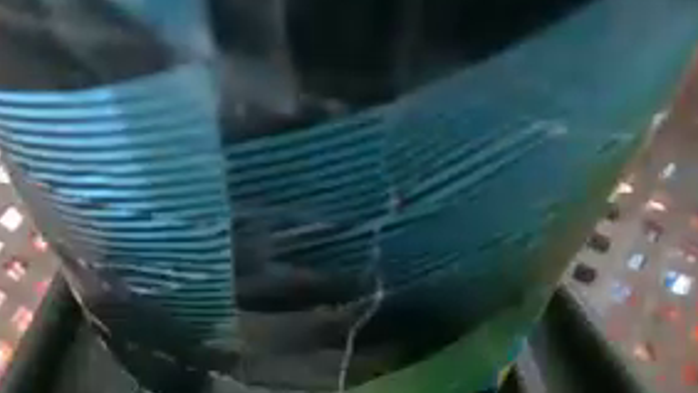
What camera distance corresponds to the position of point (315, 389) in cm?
6.6

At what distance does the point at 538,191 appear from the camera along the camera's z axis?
0.052m

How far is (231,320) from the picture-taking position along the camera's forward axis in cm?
5.7

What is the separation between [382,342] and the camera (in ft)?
0.200

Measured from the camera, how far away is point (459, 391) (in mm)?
75

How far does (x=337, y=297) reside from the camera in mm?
55

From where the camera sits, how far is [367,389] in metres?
0.067
